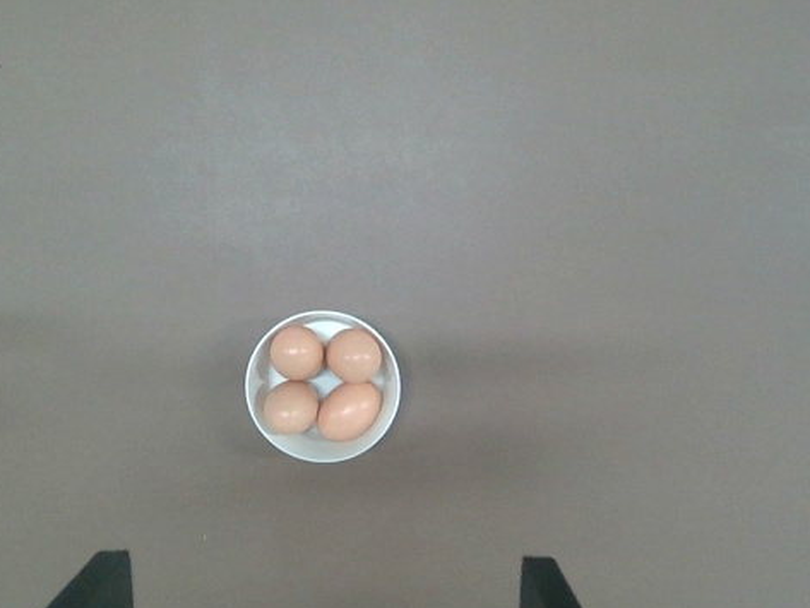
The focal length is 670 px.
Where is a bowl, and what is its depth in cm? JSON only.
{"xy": [309, 447], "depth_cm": 52.0}
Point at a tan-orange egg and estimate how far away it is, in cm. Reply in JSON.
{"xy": [297, 346], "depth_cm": 49.9}
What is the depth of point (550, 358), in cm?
55.5
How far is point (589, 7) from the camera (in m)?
0.519
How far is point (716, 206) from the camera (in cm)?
54.1
